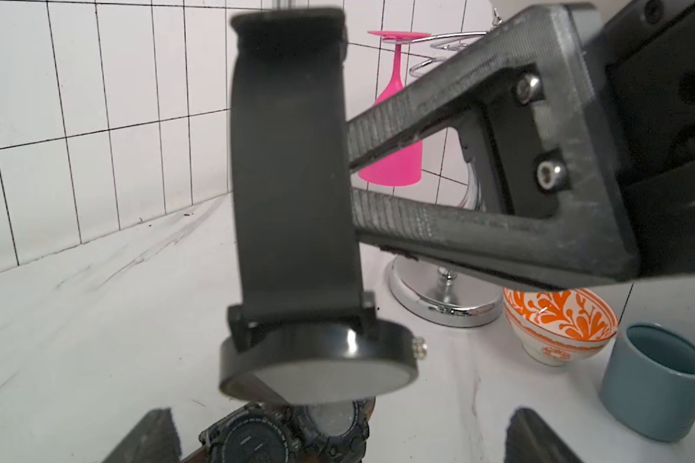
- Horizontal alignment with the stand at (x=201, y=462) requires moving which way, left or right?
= left
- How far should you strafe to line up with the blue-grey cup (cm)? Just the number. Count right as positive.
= 28.3
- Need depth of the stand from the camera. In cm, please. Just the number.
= 24.5
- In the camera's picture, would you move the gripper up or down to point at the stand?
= down
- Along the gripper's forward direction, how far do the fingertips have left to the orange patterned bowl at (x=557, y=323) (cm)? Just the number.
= 27.5
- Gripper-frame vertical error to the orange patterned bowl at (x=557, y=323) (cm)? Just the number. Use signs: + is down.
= 23.9
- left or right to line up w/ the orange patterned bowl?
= right
